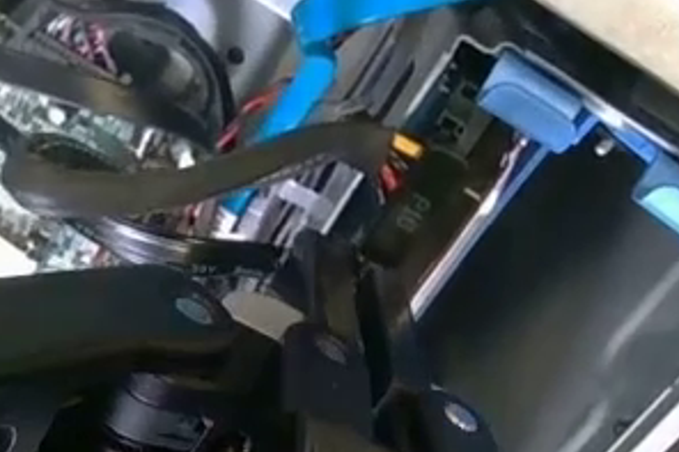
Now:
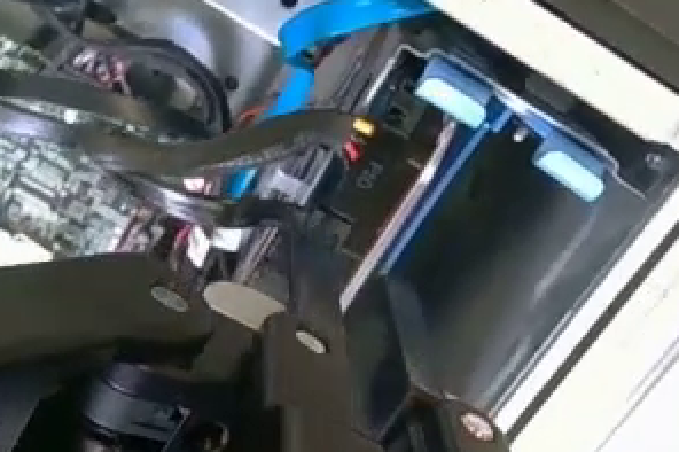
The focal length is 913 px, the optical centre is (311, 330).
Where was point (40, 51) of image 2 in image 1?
[7, 15]
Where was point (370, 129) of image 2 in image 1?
[415, 150]
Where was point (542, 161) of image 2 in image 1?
[647, 199]
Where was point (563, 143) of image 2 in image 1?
[675, 173]
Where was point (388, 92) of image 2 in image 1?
[439, 97]
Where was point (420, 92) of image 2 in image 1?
[485, 102]
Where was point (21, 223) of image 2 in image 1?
out of view
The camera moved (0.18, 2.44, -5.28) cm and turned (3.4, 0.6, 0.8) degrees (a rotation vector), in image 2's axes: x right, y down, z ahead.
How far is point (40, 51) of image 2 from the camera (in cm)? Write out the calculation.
Same point in image 1: (7, 15)
Lens distortion: small
Without the rotation = (7, 15) rotated by (-3.4, -0.6, -0.8) degrees = (-2, 78)
Disparity in x = -2 - 40 = -42 px
Pixels from centre = -2 - 311 = -313 px
Depth = (focal length · move right - pixels from centre · move ahead) / disparity = (913 · 0.18 - (-313) · (-5.28)) / (-42) = (164.34 - 1652.64) / (-42) = -1488.3 / (-42) = 35.4 cm
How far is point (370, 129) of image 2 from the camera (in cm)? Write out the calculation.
Same point in image 1: (415, 150)
Lens distortion: small
Without the rotation = (415, 150) rotated by (-3.4, -0.6, -0.8) degrees = (402, 205)
Disparity in y = 205 - 129 = 76 px
Pixels from centre = 205 - 330 = -125 px
Depth = (focal length · move down - pixels from centre · move ahead) / disparity = (913 · 2.44 - (-125) · (-5.28)) / 76 = (2227.72 - 660) / 76 = 1567.72 / 76 = 20.6 cm
